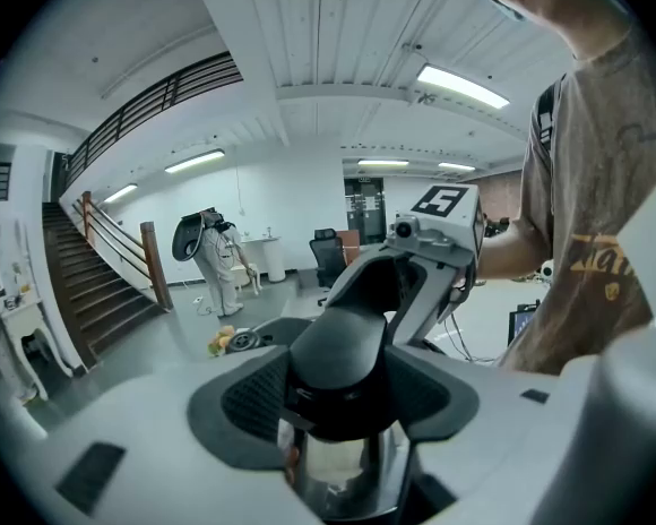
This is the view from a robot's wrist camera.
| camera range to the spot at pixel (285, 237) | 10 ft |
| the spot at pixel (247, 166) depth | 9 ft |
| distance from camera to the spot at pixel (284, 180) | 10 ft |
